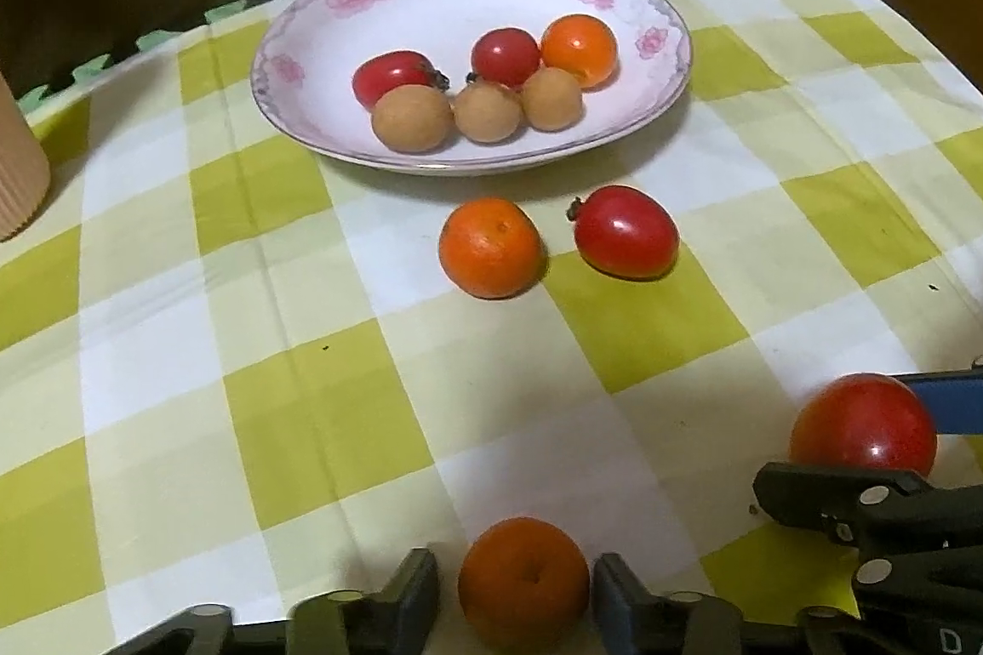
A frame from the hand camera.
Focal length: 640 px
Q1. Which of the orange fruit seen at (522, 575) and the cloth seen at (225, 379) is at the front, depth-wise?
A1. The orange fruit.

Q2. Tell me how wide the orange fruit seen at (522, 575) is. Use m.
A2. About 0.031 m.

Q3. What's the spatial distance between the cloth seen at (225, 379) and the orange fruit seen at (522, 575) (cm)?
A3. About 11.8 cm.

